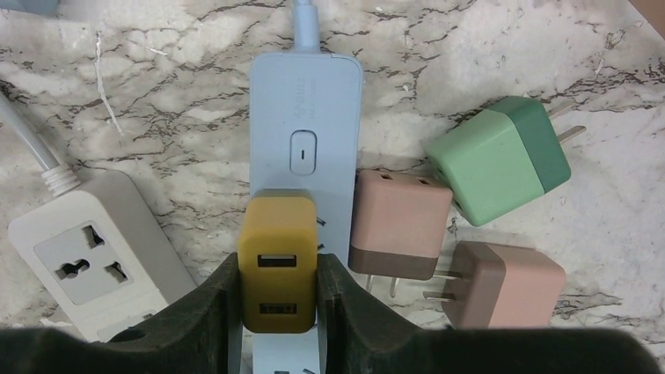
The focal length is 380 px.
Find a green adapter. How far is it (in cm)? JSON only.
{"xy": [498, 158], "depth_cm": 15.7}
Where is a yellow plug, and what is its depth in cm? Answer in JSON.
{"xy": [277, 241], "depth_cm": 12.1}
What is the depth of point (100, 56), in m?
0.17
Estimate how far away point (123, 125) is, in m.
0.18
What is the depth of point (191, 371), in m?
0.07
